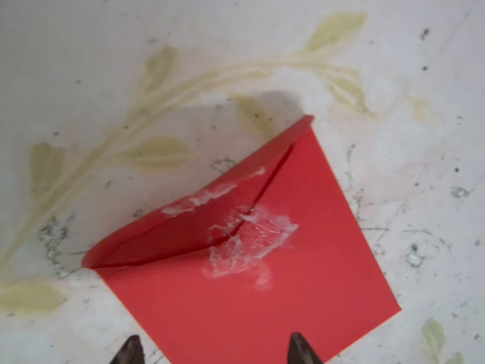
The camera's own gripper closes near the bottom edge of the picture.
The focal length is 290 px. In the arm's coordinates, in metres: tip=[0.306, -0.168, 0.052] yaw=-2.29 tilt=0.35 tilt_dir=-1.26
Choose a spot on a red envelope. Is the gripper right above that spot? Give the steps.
Red envelope: at (246, 277)
Going straight down, the gripper lands at: (200, 292)
Error right in the picture ≈ 0.022 m
Error up in the picture ≈ 0.006 m
Picture right, in the arm's axes = (cos(yaw), sin(yaw)) = (cos(-2.29), sin(-2.29)) = (-0.659, -0.752)
Picture up, in the arm's axes = (-sin(yaw), cos(yaw)) = (0.752, -0.659)
Move = error right × picture right + error up × picture up = 0.022 × (-0.659, -0.752) + 0.006 × (0.752, -0.659) = (-0.010, -0.020) m
Target = tip + move = (0.306, -0.168) + (-0.010, -0.020) = (0.296, -0.188) m
Length of the move = √((-0.010)² + (-0.020)²) = 0.022 m
Lined up (within 0.02 m)? 0.022 ≥ 0.02, so no
